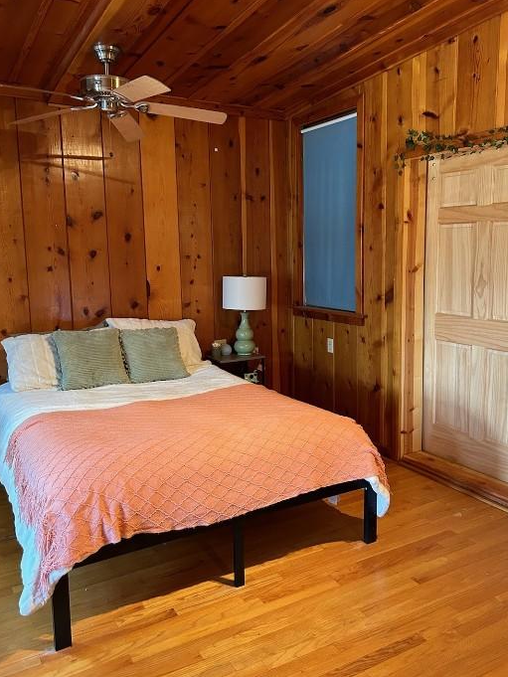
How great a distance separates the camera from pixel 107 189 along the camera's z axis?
159 inches

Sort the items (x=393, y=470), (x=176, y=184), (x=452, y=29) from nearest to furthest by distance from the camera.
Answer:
(x=452, y=29), (x=393, y=470), (x=176, y=184)

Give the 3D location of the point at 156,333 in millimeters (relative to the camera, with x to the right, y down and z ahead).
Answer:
(-660, -35, 3787)

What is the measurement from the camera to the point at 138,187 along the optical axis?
163 inches

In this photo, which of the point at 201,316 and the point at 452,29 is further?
the point at 201,316

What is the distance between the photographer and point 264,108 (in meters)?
4.48

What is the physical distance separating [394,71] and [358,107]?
0.36m

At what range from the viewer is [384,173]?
3.64 meters

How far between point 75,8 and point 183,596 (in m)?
2.79

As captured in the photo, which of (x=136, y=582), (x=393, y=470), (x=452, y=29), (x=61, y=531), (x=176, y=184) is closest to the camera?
(x=61, y=531)

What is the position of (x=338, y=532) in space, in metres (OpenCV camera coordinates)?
(0.43, 0.99, 2.85)

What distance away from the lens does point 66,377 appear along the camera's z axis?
340 cm

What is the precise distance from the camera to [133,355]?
12.0 ft

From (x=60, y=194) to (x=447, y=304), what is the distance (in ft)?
8.92

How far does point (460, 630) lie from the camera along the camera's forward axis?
2.08 metres

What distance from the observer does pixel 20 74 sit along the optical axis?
11.5ft

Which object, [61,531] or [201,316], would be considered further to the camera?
[201,316]

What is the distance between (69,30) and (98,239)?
1.44 m

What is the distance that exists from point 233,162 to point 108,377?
6.74 feet

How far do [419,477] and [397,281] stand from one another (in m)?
1.25

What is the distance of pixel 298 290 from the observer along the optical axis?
4723 mm

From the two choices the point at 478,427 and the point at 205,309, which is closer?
the point at 478,427

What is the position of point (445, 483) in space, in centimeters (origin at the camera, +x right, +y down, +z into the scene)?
(115, 87, 335)
